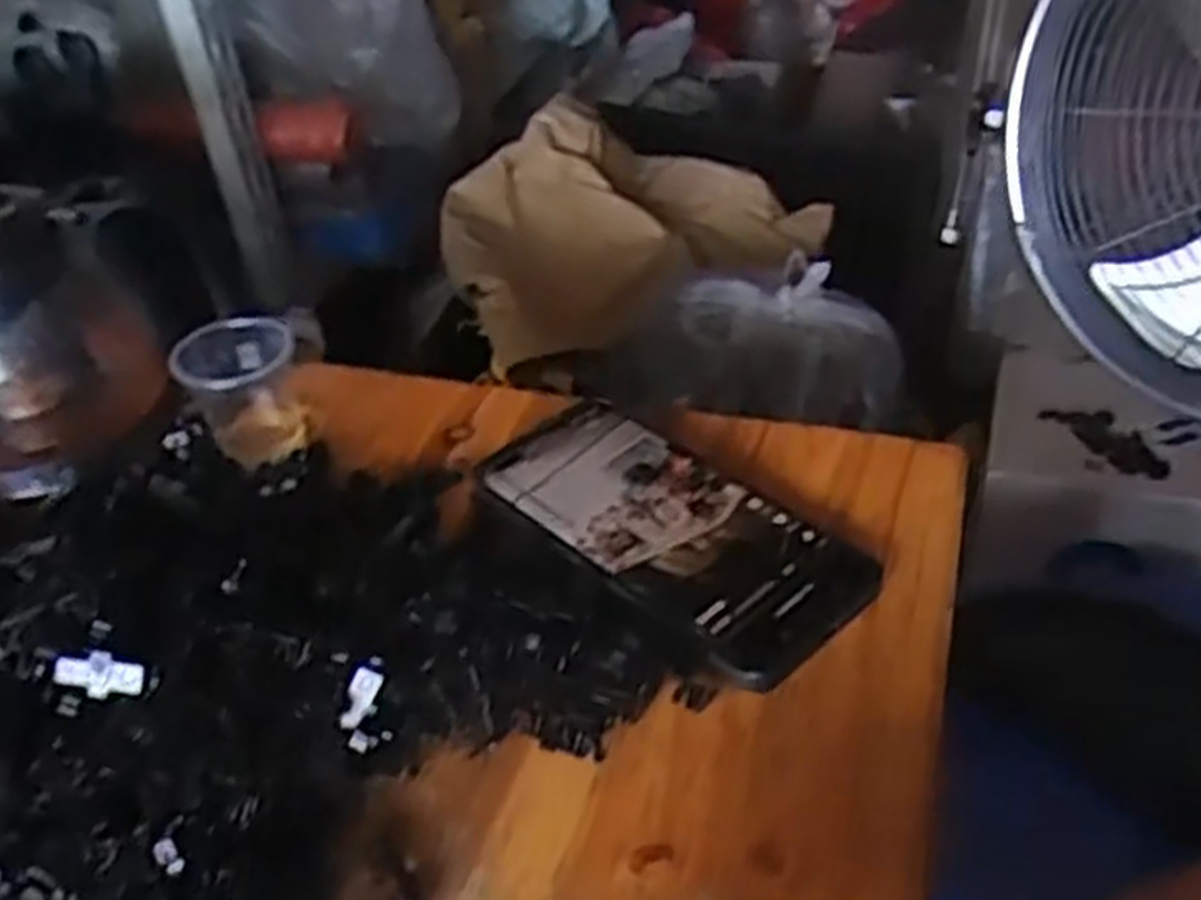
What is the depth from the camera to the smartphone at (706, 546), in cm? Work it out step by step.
Edges: (500, 448), (833, 636)
True span across the view ≈ 15.3 cm
Apparent span = √((833 − 500)² + (636 − 448)²) = 382 px
Focal length ≈ 1130 px
Distance from the camera = focal length × true span ÷ apparent span = 1130 × 15.3 ÷ 382 = 45.3 cm
